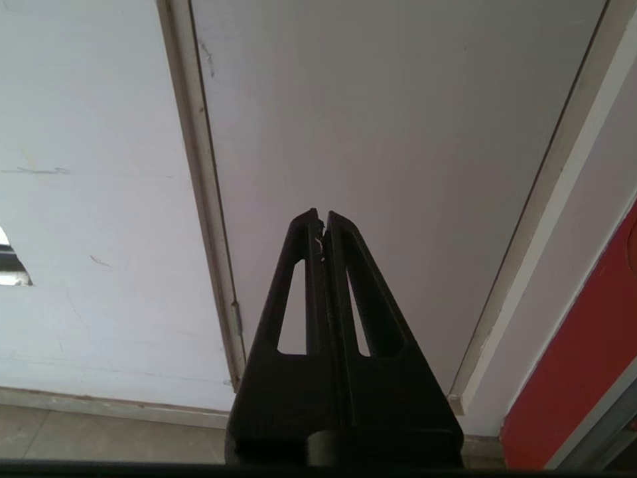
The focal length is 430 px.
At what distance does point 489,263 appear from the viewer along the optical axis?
31.52 inches

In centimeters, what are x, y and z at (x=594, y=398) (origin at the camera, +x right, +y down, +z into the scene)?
(43.4, 25.1, 71.0)

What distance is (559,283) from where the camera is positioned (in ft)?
2.506

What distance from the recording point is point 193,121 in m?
0.662

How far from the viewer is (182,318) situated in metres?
0.909

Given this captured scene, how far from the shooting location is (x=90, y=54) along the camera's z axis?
571 millimetres

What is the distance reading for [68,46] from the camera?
0.565 meters

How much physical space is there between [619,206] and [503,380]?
45.3cm

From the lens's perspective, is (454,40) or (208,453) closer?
(454,40)

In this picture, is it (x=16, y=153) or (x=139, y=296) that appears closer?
(x=16, y=153)

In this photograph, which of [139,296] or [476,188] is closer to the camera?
[476,188]

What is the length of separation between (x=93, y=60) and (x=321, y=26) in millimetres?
316

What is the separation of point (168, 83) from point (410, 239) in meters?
0.469

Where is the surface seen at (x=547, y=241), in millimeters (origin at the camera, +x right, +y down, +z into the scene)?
(362, 4, 716)

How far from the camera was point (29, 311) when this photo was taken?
93.2 cm

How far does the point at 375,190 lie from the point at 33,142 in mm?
558

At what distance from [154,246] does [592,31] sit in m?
0.729

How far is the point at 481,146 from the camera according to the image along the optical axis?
66.1 cm

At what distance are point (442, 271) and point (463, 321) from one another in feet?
0.485

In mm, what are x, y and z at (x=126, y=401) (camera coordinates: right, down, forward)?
(-530, 448, 1145)

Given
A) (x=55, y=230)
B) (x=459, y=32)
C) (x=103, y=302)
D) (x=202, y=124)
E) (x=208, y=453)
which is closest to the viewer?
(x=459, y=32)

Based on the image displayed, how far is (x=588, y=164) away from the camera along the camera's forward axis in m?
0.628

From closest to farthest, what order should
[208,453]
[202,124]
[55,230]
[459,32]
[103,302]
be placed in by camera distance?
1. [459,32]
2. [202,124]
3. [55,230]
4. [103,302]
5. [208,453]
